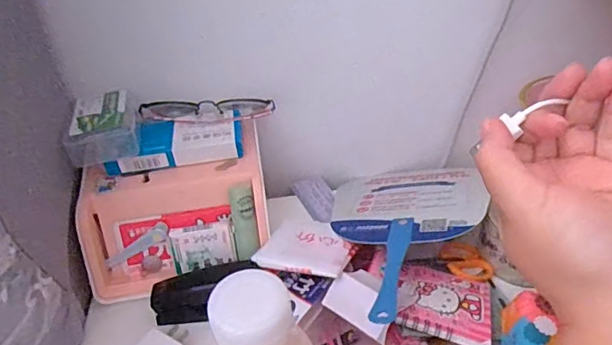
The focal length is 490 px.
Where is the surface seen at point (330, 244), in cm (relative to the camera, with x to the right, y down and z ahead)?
(2.2, 6.4, 43.5)

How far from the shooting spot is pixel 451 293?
41.3cm

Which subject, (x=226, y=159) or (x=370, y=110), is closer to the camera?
(x=226, y=159)

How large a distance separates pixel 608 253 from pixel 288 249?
0.846 feet

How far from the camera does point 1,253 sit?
12.79 inches

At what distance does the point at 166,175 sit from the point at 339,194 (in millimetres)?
196

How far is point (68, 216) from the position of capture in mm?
426

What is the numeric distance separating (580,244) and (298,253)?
0.239 meters

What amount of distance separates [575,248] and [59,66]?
465 mm

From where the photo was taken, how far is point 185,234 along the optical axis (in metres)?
0.450

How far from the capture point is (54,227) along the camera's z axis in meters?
0.400

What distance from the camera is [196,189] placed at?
18.28 inches

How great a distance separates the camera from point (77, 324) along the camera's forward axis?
1.352 feet

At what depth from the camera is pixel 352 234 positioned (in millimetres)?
458

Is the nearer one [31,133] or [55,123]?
[31,133]

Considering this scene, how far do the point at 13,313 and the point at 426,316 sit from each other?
0.300 metres

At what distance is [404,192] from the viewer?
521 mm

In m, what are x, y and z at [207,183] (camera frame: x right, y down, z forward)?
(-0.094, 0.011, 0.465)

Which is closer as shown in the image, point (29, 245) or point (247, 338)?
point (247, 338)

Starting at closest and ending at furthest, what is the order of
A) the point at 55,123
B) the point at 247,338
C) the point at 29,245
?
the point at 247,338 → the point at 29,245 → the point at 55,123

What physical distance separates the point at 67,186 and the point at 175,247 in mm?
108

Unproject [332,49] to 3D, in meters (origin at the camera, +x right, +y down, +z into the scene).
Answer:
(0.035, -0.164, 0.651)

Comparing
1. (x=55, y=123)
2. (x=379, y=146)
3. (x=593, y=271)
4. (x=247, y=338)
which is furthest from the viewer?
(x=379, y=146)
